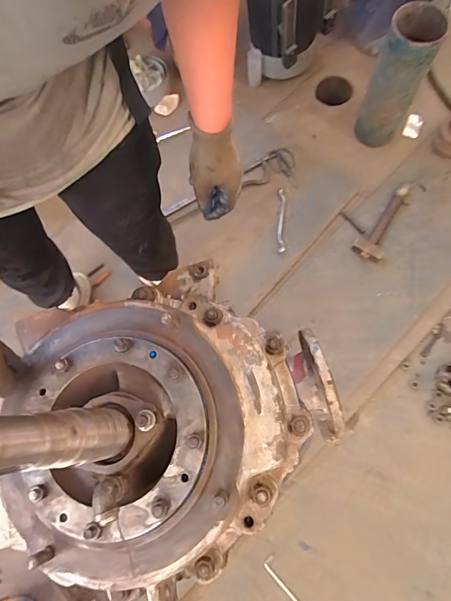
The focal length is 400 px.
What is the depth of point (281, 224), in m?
1.368
